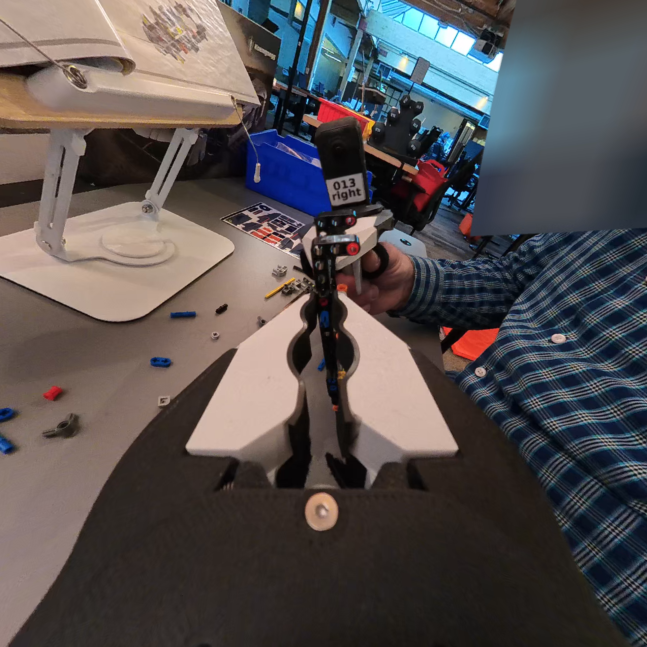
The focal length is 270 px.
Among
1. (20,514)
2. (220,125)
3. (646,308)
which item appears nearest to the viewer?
(20,514)

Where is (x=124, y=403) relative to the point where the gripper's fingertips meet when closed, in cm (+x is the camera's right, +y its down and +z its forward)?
(-15.2, 7.7, 5.6)

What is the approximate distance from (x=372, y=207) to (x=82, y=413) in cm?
29.8

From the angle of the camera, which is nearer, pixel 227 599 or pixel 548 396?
pixel 227 599

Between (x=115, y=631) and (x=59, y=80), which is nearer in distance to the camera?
(x=115, y=631)

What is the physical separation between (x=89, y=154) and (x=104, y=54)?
0.301 meters

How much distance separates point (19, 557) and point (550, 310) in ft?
1.364

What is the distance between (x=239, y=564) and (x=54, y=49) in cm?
24.9

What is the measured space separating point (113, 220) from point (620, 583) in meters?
0.576

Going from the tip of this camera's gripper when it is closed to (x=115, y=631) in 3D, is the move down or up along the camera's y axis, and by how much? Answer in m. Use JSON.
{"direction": "down", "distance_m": 0.058}

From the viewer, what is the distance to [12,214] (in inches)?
12.05

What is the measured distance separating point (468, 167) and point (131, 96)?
3.889 meters

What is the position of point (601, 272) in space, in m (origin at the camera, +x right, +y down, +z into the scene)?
(0.242, -0.045, 0.237)

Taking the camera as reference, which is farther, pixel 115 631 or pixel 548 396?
pixel 548 396

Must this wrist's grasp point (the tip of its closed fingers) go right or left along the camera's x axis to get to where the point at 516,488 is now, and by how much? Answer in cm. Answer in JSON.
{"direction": "right", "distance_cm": 4.0}

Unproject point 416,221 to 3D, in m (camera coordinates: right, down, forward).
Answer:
(0.724, -0.798, 2.118)

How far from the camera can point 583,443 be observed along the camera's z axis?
7.28 inches

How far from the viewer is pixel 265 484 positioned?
5.6cm

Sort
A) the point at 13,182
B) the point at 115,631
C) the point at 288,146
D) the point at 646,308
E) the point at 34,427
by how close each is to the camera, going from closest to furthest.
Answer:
1. the point at 115,631
2. the point at 34,427
3. the point at 646,308
4. the point at 13,182
5. the point at 288,146

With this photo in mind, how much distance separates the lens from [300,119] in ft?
15.081

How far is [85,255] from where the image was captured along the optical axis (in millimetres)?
290

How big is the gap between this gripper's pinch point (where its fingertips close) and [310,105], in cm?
576.3

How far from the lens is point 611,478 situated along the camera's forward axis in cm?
17.0

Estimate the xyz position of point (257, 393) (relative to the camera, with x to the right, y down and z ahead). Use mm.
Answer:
(-19, 20, 77)

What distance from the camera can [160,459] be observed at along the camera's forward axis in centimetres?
6.1

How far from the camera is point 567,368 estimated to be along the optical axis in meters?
0.216

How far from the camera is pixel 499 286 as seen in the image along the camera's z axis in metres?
0.357
